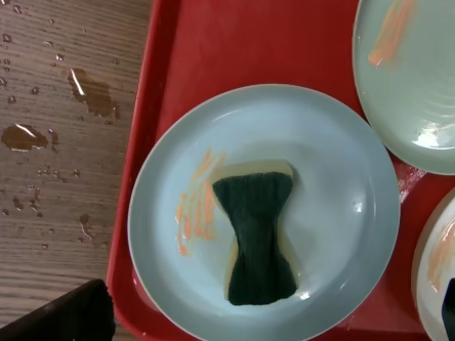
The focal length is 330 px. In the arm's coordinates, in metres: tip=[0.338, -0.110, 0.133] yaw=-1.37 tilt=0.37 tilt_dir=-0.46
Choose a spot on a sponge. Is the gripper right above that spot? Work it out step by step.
Sponge: pixel (251, 184)
Where the gripper would land: (233, 204)
Gap right in the image ≈ 0.012 m
Gap up in the image ≈ 0.012 m
Image right, in the arm's axes = (cos(yaw), sin(yaw)) = (cos(-1.37), sin(-1.37)) = (0.199, -0.980)
Image up, in the arm's axes = (-sin(yaw), cos(yaw)) = (0.980, 0.199)
Move = gap right * image right + gap up * image up = 0.012 * (0.199, -0.980) + 0.012 * (0.980, 0.199) = (0.014, -0.009) m
Target = tip + move = (0.338, -0.110) + (0.014, -0.009) = (0.352, -0.119) m
Distance to move = sqrt(0.014^2 + (-0.009)^2) = 0.017 m
Lined up (within 0.02 m)? 0.017 < 0.02, so yes
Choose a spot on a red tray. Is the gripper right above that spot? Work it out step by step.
Red tray: pixel (233, 41)
Where the gripper would land: (233, 204)
Gap right in the image ≈ 0.003 m
Gap up in the image ≈ 0.102 m
Image right, in the arm's axes = (cos(yaw), sin(yaw)) = (cos(-1.37), sin(-1.37)) = (0.199, -0.980)
Image up, in the arm's axes = (-sin(yaw), cos(yaw)) = (0.980, 0.199)
Move = gap right * image right + gap up * image up = 0.003 * (0.199, -0.980) + 0.102 * (0.980, 0.199) = (0.101, 0.017) m
Target = tip + move = (0.338, -0.110) + (0.101, 0.017) = (0.439, -0.093) m
Distance to move = sqrt(0.101^2 + 0.017^2) = 0.102 m
Lined up (within 0.02 m)? 0.102 >= 0.02, so no
